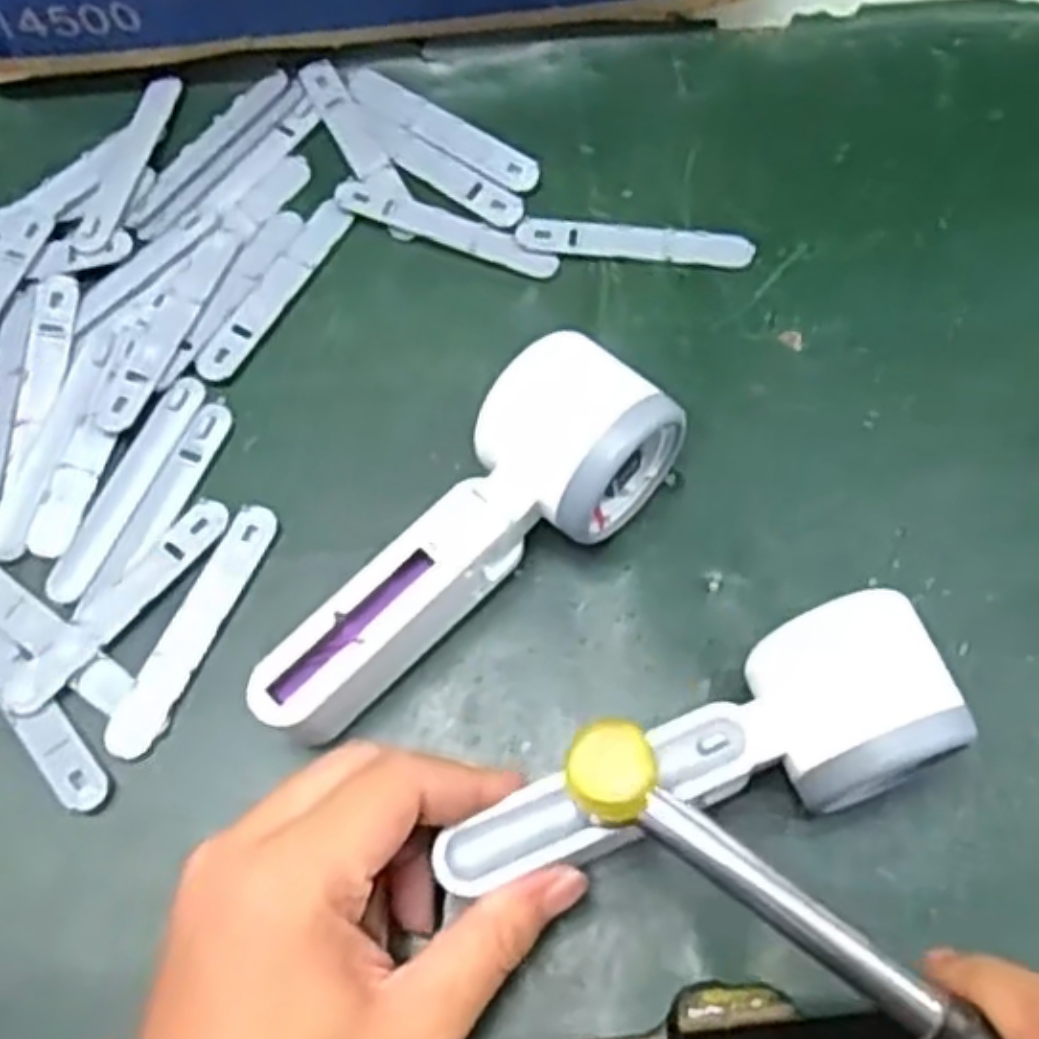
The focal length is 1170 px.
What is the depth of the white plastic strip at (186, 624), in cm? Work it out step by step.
Endpoints: (269, 509), (113, 758)
Physical size ≈ 10.3 cm
Size in pixels = √((269 - 113)² + (758 - 509)²) = 294 px
Distance = focal length × physical size / size in pixels = 1170 × 10.3 / 294 = 41.0 cm
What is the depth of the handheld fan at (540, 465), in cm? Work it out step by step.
Endpoints: (627, 364), (308, 745)
Physical size ≈ 16.8 cm
Size in pixels = √((627 - 308)² + (745 - 364)²) = 497 px
Distance = focal length × physical size / size in pixels = 1170 × 16.8 / 497 = 39.5 cm
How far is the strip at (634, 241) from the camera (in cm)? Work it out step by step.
Endpoints: (515, 233), (755, 253)
Physical size ≈ 9.8 cm
Size in pixels = √((755 - 515)² + (253 - 233)²) = 241 px
Distance = focal length × physical size / size in pixels = 1170 × 9.8 / 241 = 47.6 cm
